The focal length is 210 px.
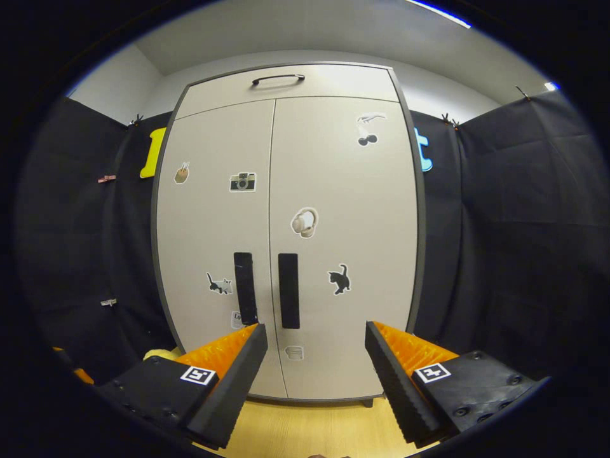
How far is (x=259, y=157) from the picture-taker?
33.5 cm

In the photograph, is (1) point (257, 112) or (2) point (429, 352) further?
(1) point (257, 112)

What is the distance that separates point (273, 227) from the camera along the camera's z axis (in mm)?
337

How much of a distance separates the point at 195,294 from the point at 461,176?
4.168 feet

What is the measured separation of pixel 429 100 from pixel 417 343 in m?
1.44

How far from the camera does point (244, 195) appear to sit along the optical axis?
0.34 meters

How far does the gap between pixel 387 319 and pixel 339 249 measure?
0.593 feet

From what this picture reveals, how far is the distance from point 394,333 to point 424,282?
0.97m

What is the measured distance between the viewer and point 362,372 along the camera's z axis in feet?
1.11

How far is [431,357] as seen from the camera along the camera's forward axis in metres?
0.07

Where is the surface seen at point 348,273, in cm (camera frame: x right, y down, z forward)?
(7.3, 8.5, 32.9)

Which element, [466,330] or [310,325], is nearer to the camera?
[310,325]

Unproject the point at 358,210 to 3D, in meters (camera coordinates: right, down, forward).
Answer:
(0.087, -0.035, 0.326)

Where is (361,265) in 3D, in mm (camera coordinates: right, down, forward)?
(94, 69, 326)

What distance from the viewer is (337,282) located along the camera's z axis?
33.1 centimetres

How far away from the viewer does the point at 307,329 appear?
0.34 metres

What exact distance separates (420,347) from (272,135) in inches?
15.26

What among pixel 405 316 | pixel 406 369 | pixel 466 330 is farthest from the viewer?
pixel 466 330

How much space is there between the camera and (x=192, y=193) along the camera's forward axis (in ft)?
1.12

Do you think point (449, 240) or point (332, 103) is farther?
point (449, 240)

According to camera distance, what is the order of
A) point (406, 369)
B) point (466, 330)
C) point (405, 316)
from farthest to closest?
point (466, 330) > point (405, 316) > point (406, 369)

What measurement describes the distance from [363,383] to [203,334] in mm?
400

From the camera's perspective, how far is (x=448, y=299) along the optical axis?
84.3 centimetres
